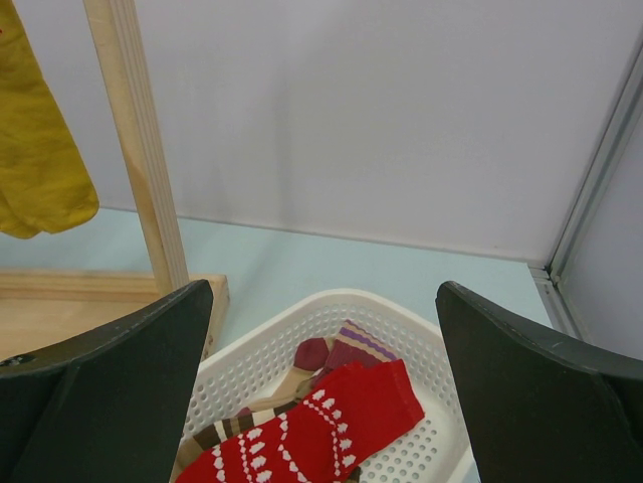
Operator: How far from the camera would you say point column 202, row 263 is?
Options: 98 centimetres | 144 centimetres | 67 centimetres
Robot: 67 centimetres
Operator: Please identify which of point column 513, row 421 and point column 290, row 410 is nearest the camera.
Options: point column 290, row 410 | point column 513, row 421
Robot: point column 513, row 421
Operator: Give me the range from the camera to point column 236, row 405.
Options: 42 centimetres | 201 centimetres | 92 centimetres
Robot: 42 centimetres
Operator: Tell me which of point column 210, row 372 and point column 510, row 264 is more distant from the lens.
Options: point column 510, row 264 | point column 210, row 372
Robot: point column 510, row 264
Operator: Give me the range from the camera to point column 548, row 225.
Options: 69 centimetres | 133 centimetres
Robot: 69 centimetres
